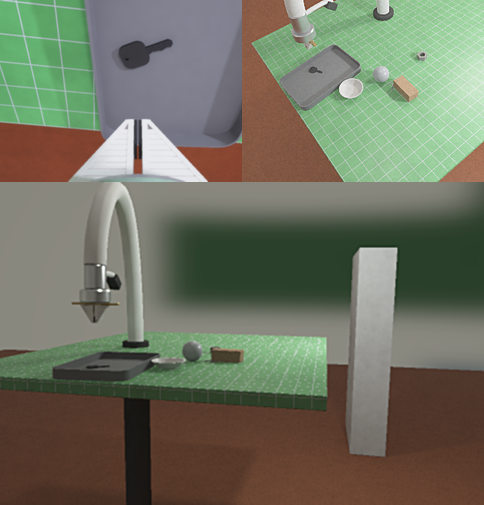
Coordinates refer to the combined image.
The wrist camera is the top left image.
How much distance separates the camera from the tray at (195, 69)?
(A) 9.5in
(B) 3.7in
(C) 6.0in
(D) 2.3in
(A) 9.5in
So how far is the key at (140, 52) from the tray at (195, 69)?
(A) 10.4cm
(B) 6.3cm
(B) 6.3cm
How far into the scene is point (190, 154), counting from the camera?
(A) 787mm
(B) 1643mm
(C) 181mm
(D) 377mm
(B) 1643mm
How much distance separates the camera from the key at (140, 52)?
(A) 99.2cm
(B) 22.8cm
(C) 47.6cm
(B) 22.8cm
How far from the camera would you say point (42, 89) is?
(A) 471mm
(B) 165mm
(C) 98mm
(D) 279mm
(D) 279mm
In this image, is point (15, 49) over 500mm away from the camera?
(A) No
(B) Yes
(A) No
